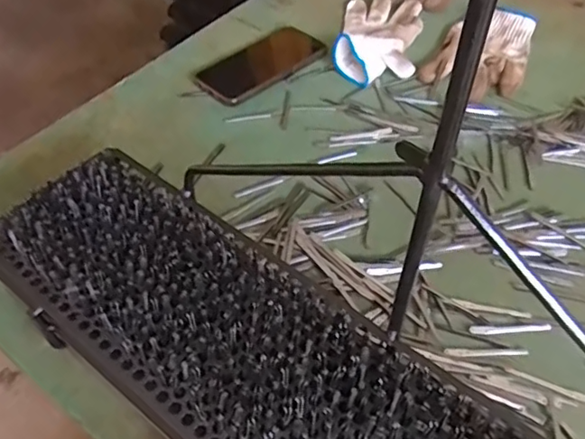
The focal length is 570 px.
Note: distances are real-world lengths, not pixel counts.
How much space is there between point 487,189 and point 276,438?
348 mm

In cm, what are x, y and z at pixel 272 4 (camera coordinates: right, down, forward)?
(-2.9, -30.3, 80.4)

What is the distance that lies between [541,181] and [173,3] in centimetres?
135.4

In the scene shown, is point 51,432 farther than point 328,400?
Yes

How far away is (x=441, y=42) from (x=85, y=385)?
1.886 feet

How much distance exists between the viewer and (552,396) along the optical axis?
43.6 centimetres

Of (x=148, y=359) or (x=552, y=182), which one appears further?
(x=552, y=182)

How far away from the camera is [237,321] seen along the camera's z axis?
1.297 ft

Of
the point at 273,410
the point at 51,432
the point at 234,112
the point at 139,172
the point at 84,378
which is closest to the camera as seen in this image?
the point at 273,410

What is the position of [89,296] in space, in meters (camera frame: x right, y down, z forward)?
(-0.148, 0.056, 0.416)

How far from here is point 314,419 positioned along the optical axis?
35.5 centimetres

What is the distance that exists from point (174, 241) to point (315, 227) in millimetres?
156

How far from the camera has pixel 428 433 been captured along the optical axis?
0.350 meters

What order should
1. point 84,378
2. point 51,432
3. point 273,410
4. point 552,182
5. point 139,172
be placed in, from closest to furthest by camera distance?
1. point 273,410
2. point 84,378
3. point 139,172
4. point 552,182
5. point 51,432

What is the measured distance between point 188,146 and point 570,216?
402mm

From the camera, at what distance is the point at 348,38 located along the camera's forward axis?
68.1cm

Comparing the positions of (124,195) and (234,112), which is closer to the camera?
(124,195)

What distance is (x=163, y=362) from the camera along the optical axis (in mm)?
381

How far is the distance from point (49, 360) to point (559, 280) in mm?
439

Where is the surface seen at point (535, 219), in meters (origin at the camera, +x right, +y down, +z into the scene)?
(0.236, 0.000, 0.553)

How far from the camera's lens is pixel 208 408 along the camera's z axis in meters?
0.364

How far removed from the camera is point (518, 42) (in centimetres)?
73.7

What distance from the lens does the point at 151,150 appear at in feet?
2.056
